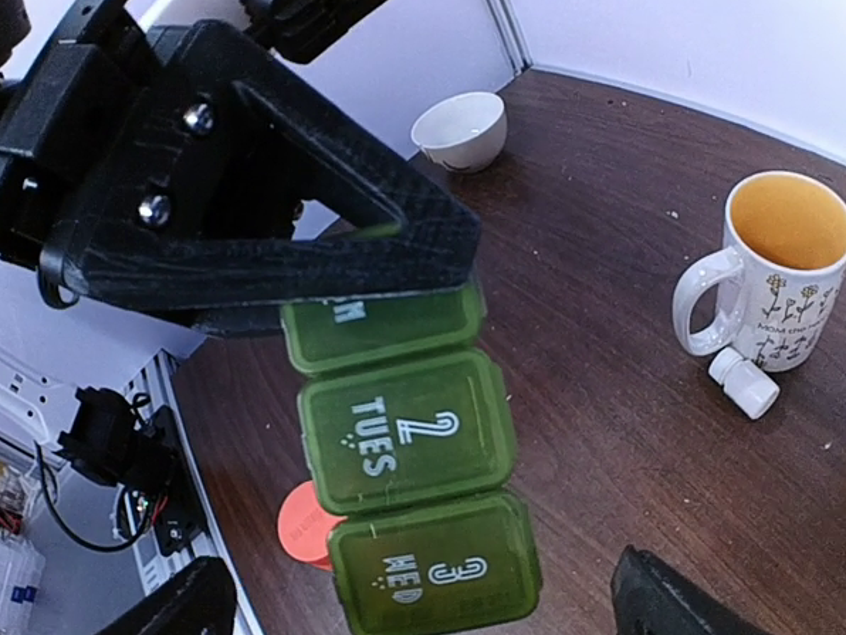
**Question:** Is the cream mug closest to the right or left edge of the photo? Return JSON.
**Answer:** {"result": "right"}

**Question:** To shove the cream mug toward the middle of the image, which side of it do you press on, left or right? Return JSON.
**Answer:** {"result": "right"}

